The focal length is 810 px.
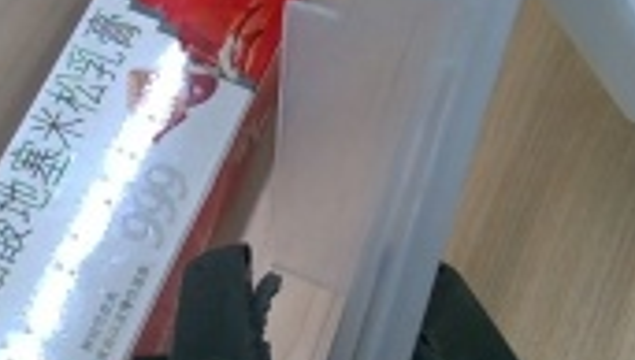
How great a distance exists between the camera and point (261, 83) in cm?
16.8

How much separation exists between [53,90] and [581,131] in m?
0.12

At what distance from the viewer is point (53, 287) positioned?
14.4cm

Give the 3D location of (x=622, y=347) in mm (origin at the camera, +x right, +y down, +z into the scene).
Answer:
(65, 36, 179)

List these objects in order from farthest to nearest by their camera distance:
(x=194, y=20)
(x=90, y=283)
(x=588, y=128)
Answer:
(x=588, y=128) → (x=194, y=20) → (x=90, y=283)

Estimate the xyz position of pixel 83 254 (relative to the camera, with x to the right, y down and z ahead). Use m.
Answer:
(-0.044, 0.014, 0.147)

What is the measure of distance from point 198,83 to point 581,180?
0.09m

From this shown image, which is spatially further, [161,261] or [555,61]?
[555,61]

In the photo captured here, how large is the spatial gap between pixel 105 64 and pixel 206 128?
2.4 centimetres

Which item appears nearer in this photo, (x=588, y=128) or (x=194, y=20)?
(x=194, y=20)

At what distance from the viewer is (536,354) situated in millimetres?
177

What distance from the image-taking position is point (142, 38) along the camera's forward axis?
6.56 inches

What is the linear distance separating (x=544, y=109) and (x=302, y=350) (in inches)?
3.29

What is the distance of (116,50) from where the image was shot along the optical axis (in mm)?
165

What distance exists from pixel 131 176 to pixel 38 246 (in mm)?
22

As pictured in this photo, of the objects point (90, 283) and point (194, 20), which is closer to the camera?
point (90, 283)

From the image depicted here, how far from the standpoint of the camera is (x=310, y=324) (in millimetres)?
171

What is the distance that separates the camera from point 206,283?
0.10m

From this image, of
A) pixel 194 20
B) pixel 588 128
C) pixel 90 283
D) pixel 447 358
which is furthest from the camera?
pixel 588 128

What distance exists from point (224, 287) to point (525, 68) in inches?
5.20

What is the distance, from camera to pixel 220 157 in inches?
6.29

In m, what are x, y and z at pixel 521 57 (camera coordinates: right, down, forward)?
(0.049, -0.029, 0.207)

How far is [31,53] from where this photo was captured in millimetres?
195
